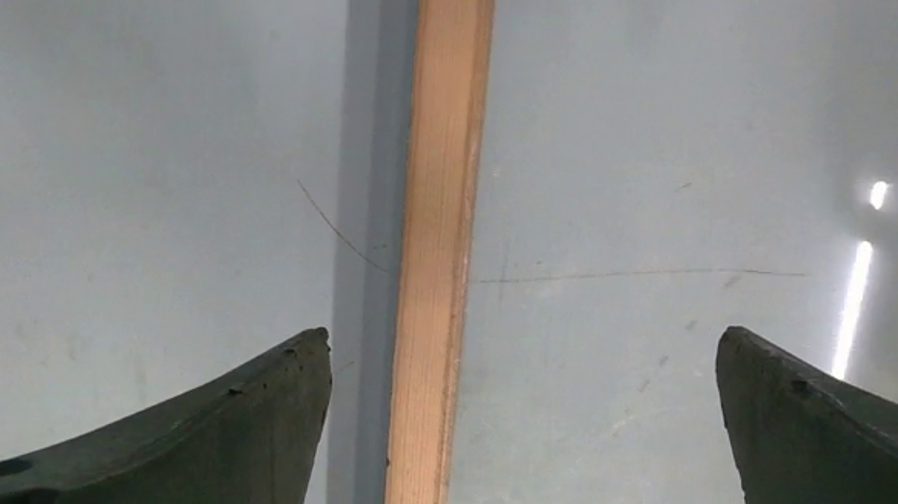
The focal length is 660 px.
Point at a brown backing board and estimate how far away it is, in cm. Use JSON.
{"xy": [435, 188], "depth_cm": 18.6}
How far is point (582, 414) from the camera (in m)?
0.22
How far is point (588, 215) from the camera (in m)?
0.21
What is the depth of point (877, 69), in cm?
21.0
